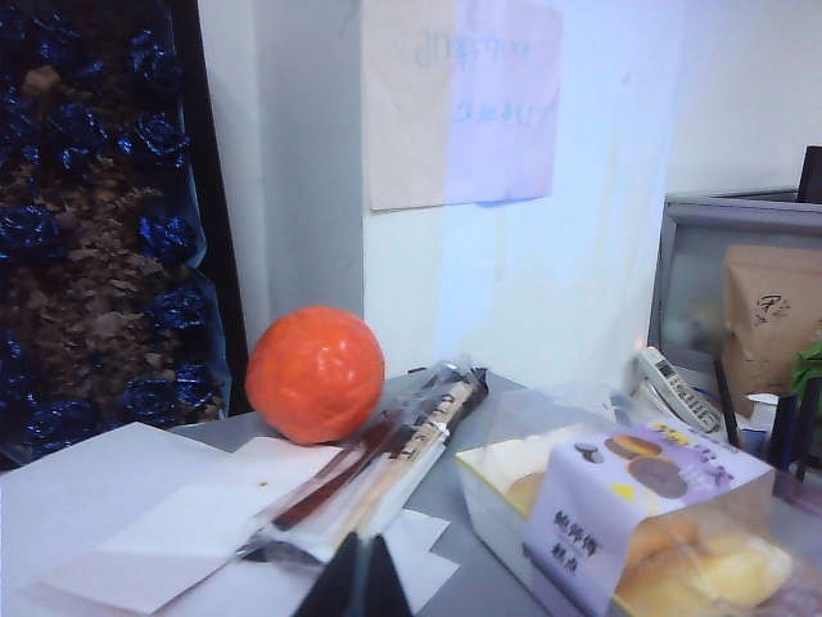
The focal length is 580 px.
Question: What forward advance puts the fingertips level with the orange ball at pixel 315,373 (millimetres)?
Answer: 183 millimetres from the fingertips.

Question: Tell me which way, left or right, the TCP should go for the orange ball at pixel 315,373.
Answer: Left, judging by the image.

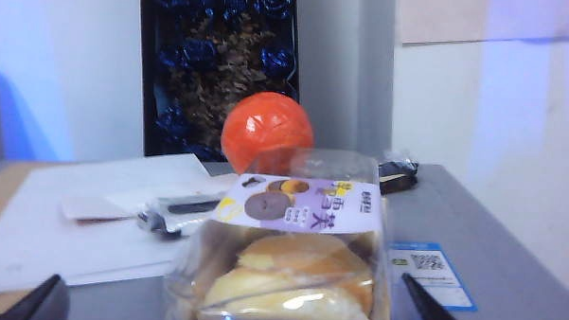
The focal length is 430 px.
Question: What forward advance puts the fingertips level with the orange ball (millimetres)?
Answer: 211 millimetres from the fingertips.

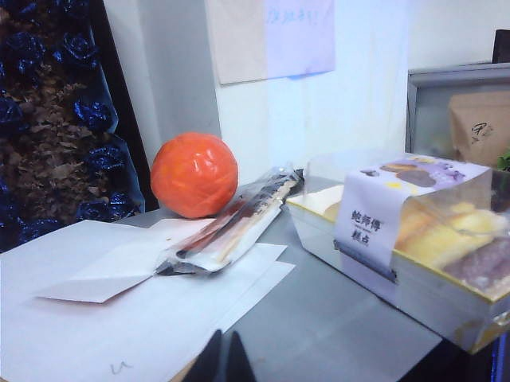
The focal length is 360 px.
Question: What forward advance puts the fingertips level with the orange ball at pixel 196,174 (millimetres)?
Answer: 198 millimetres from the fingertips.

